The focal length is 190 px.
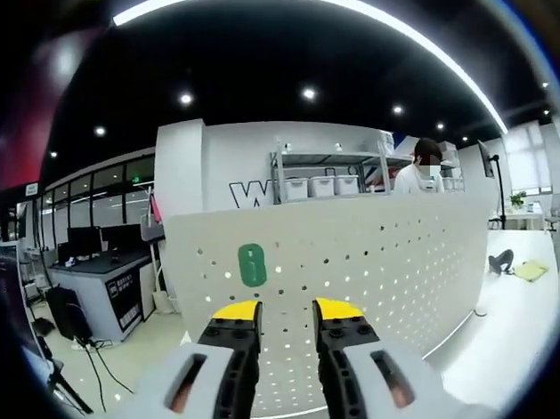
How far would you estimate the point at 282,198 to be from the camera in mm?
2018

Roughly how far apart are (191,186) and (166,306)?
1602mm

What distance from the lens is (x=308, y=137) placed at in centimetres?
282.5

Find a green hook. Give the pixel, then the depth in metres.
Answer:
(252, 264), 0.180 metres

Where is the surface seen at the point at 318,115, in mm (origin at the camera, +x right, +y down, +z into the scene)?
(651, -1625, 2905)

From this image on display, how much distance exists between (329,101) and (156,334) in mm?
3917

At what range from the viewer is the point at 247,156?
2640mm

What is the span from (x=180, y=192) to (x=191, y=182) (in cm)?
20.1

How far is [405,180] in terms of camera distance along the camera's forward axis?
125.7cm

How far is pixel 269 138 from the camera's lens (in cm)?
271.8

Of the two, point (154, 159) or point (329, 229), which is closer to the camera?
point (329, 229)

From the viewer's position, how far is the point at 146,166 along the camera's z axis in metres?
2.756

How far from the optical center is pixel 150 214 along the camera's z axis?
1963 mm

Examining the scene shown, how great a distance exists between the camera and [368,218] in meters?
0.202

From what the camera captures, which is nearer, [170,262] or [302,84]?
[170,262]

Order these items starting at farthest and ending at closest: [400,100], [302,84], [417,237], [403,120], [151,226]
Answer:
[403,120] → [400,100] → [302,84] → [151,226] → [417,237]

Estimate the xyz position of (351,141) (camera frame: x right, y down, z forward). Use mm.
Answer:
(1234, -1199, 2963)

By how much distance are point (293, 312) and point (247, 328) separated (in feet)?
0.399
